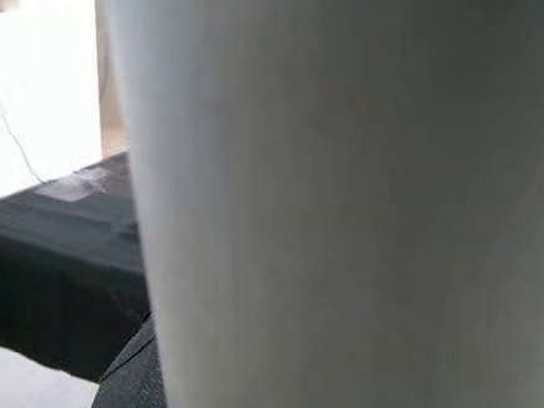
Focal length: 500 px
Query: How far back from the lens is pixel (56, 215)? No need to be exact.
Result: Its depth is about 538 mm.
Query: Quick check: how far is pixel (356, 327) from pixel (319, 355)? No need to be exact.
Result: Straight line: 5 mm.
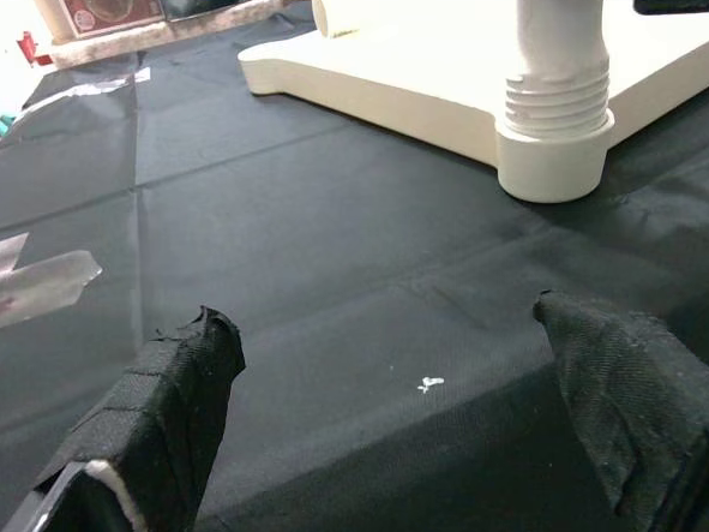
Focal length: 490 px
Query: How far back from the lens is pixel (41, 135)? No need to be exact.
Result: Its depth is about 496 mm.
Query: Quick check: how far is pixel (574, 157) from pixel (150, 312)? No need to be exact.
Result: Straight line: 207 mm.
